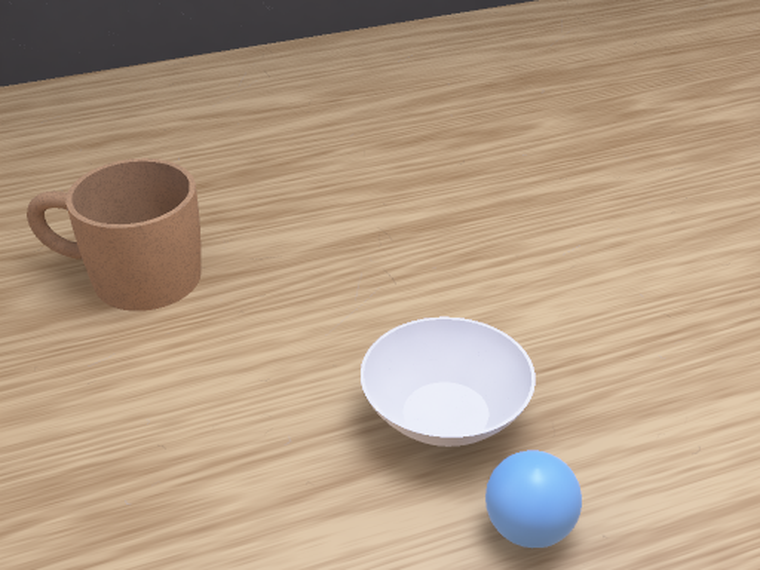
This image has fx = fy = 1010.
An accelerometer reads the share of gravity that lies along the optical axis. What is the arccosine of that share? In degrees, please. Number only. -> 52
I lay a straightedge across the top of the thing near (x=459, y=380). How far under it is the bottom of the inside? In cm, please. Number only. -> 2.7
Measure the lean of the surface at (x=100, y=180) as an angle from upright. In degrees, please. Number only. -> 2
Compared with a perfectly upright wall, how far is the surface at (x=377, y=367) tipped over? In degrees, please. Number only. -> 32
